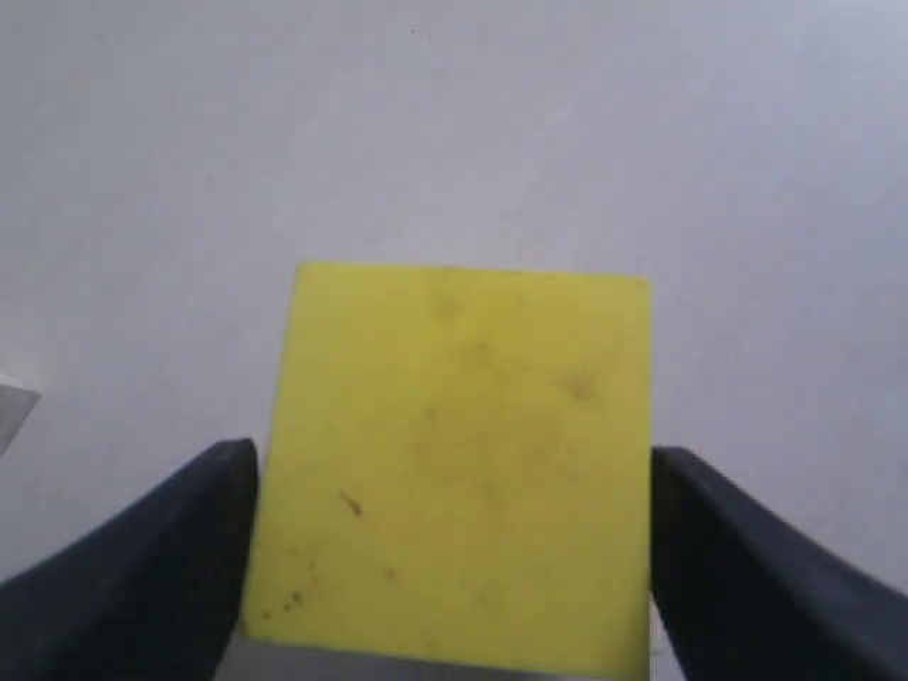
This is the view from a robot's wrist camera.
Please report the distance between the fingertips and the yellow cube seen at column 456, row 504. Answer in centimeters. 2.1 cm
